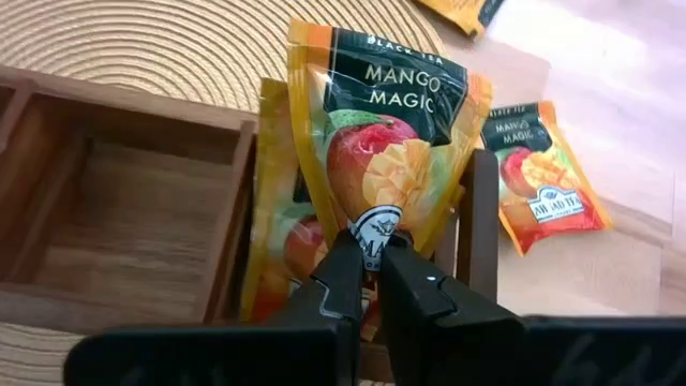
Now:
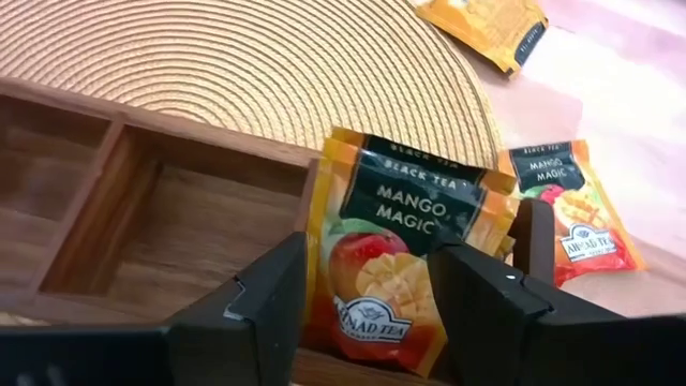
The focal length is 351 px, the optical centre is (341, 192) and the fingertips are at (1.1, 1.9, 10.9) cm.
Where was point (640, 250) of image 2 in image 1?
[607, 209]
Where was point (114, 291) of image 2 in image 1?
[43, 277]
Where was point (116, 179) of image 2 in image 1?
[29, 152]
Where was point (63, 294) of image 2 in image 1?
out of view
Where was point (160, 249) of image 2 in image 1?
[94, 230]
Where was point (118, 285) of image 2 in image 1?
[48, 271]
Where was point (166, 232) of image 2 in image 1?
[100, 212]
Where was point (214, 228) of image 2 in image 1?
[153, 206]
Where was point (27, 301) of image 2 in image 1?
out of view
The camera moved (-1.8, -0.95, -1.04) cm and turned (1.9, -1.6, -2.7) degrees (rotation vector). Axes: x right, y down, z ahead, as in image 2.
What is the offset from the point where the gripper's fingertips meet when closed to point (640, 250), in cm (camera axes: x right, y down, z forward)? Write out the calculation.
In image 1: (607, 209)
Lens distortion: small
With the camera's turn undone = (607, 209) rotated by (-1.9, 1.6, 2.7) degrees = (622, 234)
Shift in x = 622 − 640 = -18 px
Pixels from centre = 622 − 341 = 281 px
Depth = (focal length × move right − pixels from centre × move ahead) / shift = (351 × (-1.8) − 281 × (-1.04)) / (-18) = (-631.8 − (-292.24)) / (-18) = -339.56 / (-18) = 18.9 cm
Right of the camera ≈ 16.3 cm
Down from the camera ≈ 3.1 cm
From the fingertips = (right, down, depth) − fingertips = (16.3, 3.1, 18.9) − (1.1, 1.9, 10.9) = (15.2, 1.2, 8.0) cm
Between the fingers? no
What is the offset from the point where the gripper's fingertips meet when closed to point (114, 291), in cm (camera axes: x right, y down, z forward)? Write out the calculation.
In image 1: (43, 277)
Lens distortion: small
With the camera's turn undone = (43, 277) rotated by (-1.9, 1.6, 2.7) degrees = (53, 274)
Shift in x = 53 − 114 = -61 px
Pixels from centre = 53 − 341 = -288 px
Depth = (focal length × move right − pixels from centre × move ahead) / shift = (351 × (-1.8) − (-288) × (-1.04)) / (-61) = (-631.8 − 299.52) / (-61) = -931.32 / (-61) = 15.3 cm
Right of the camera ≈ -10.1 cm
Down from the camera ≈ 4.3 cm
From the fingertips = (right, down, depth) − fingertips = (-10.1, 4.3, 15.3) − (1.1, 1.9, 10.9) = (-11.2, 2.4, 4.4) cm
Between the fingers? no
